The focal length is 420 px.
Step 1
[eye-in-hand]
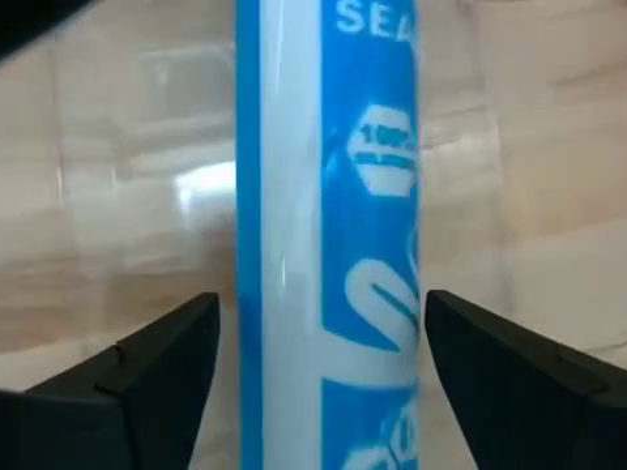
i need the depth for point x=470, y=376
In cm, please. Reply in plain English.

9 centimetres.

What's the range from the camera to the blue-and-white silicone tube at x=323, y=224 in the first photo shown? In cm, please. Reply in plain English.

9 centimetres from the camera.

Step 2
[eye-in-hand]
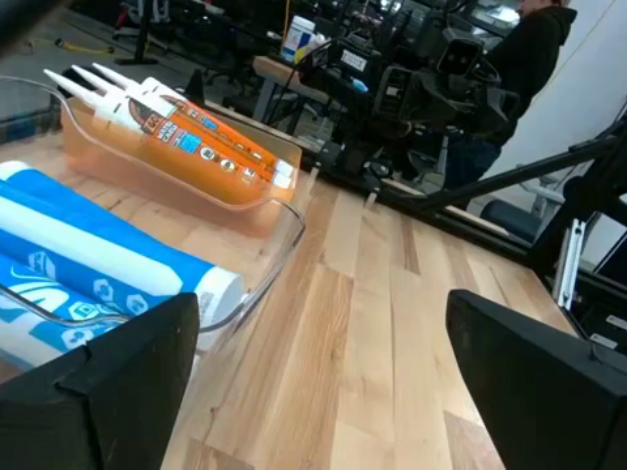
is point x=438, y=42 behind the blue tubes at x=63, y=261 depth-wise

Yes

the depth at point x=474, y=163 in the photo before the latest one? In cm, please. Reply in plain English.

Around 16 centimetres.

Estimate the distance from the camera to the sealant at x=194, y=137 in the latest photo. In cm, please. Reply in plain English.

The depth is 46 centimetres.

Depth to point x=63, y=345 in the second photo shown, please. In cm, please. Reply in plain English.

Its depth is about 21 centimetres.

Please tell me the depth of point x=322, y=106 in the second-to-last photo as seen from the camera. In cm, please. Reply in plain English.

9 centimetres or so.

